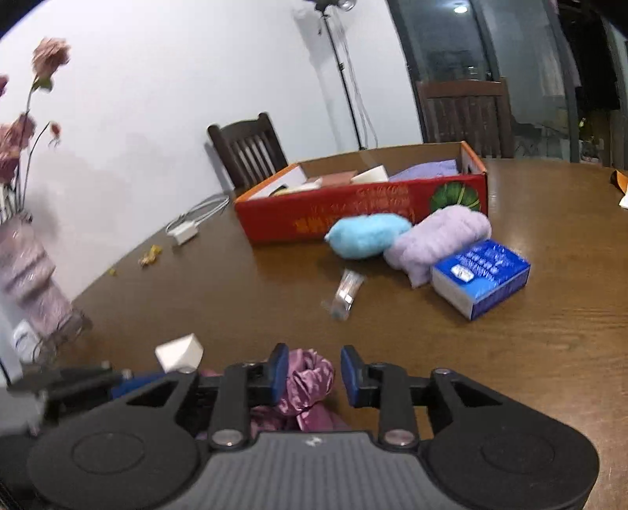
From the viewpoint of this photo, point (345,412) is 16.6 cm away.
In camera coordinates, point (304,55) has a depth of 145.2 cm.
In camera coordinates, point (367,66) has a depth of 146.2 cm.
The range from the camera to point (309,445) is 5.5 cm.
